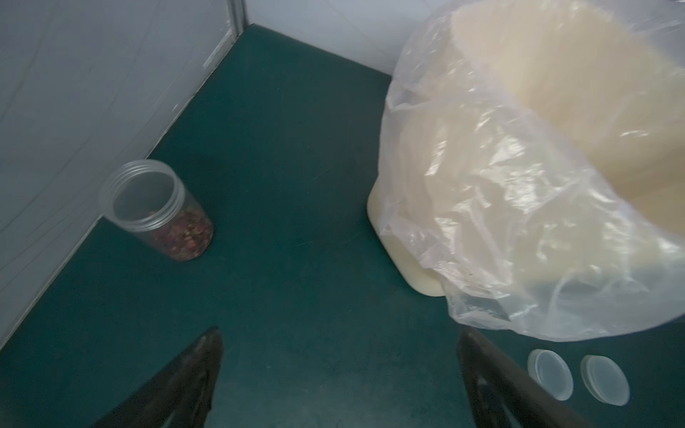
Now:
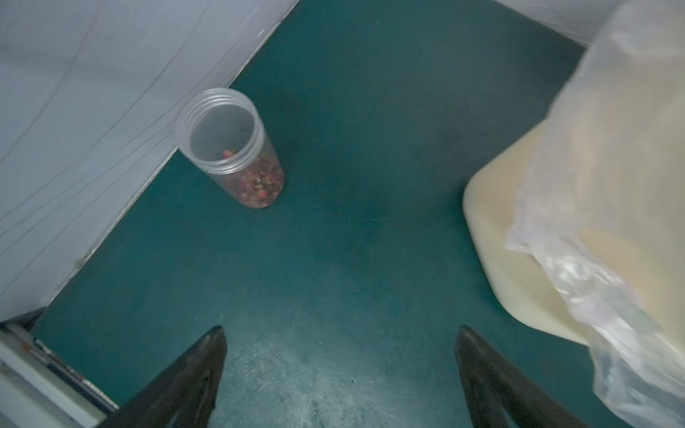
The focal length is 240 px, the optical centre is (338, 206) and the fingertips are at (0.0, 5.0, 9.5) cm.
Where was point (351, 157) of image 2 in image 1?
[272, 197]
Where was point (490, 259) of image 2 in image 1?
[392, 252]
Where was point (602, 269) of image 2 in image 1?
[430, 231]
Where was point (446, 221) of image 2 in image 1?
[358, 232]
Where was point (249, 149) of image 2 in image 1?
[171, 204]
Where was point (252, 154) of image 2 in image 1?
[176, 208]
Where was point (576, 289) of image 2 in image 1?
[420, 248]
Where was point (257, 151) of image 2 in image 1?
[180, 204]
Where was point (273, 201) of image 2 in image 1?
[204, 249]
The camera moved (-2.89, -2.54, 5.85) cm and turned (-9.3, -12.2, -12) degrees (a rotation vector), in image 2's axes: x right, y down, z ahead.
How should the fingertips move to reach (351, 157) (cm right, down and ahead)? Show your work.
Match in image 1: (272, 197)
Lens distortion: small
Without the rotation = (272, 197) rotated by (9.3, 12.2, 12) degrees = (331, 150)
Parallax in x = 331 − 351 = -20 px
Pixels from centre = 331 − 338 = -7 px
Depth = (focal length × move right − pixels from centre × move ahead) / parallax = (240 × (-2.89) − (-7) × 5.85) / (-20) = (-693.6 − (-40.95)) / (-20) = -652.65 / (-20) = 32.6 cm
Right of the camera ≈ 1.7 cm
Down from the camera ≈ -6.3 cm
Offset = (right, down, depth) − fingertips = (1.7, -6.3, 32.6) − (0.0, 5.0, 9.5) = (1.7, -11.3, 23.1) cm
Between the fingers? no
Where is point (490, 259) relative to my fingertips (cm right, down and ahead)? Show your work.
Match in image 1: (392, 252)
Lens distortion: small
Without the rotation = (392, 252) rotated by (9.3, 12.2, 12) degrees = (440, 231)
Parallax in x = 440 − 490 = -50 px
Pixels from centre = 440 − 338 = 102 px
Depth = (focal length × move right − pixels from centre × move ahead) / parallax = (240 × (-2.89) − 102 × 5.85) / (-50) = (-693.6 − 596.7) / (-50) = -1290.3 / (-50) = 25.8 cm
Right of the camera ≈ 16.3 cm
Down from the camera ≈ 5.3 cm
Offset = (right, down, depth) − fingertips = (16.3, 5.3, 25.8) − (0.0, 5.0, 9.5) = (16.3, 0.3, 16.3) cm
Between the fingers? no
